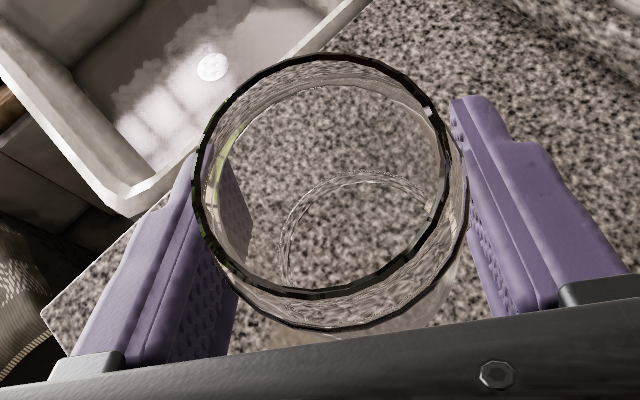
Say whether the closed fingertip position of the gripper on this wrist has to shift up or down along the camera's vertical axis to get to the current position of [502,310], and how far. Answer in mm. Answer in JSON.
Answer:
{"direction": "down", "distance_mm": 32}

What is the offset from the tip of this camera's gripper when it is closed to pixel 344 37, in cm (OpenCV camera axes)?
(2.0, -16.2, 40.7)

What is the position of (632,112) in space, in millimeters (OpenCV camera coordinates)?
(278, -78, 469)

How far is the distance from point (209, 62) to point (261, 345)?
0.547m

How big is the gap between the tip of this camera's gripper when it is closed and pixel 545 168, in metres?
0.062

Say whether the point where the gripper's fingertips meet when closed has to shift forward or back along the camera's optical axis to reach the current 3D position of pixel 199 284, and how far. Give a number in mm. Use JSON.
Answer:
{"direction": "back", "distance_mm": 37}

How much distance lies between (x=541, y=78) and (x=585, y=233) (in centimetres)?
45.9

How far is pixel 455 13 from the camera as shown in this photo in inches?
21.36

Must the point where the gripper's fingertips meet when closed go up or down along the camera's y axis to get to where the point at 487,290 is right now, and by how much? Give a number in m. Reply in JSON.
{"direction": "down", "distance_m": 0.029}

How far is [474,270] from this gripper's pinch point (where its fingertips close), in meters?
0.328

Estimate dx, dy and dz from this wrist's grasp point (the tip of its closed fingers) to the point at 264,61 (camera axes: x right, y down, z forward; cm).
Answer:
(-9.4, -21.1, 68.8)

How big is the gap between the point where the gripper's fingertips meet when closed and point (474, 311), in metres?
0.325

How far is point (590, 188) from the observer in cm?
45.3

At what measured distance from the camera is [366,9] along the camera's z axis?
56.7 cm

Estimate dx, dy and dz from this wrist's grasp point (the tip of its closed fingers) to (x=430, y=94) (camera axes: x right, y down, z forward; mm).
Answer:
(102, -93, 362)

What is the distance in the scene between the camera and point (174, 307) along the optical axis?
9.9 centimetres

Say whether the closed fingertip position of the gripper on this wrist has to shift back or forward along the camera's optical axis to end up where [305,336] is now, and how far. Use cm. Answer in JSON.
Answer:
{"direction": "forward", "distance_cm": 30.3}

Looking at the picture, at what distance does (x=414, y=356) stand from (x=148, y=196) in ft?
1.697

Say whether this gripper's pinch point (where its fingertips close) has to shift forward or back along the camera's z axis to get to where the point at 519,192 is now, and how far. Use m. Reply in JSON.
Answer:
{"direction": "back", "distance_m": 0.053}

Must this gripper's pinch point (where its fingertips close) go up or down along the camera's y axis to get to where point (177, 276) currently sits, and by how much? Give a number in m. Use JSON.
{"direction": "down", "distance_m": 0.025}
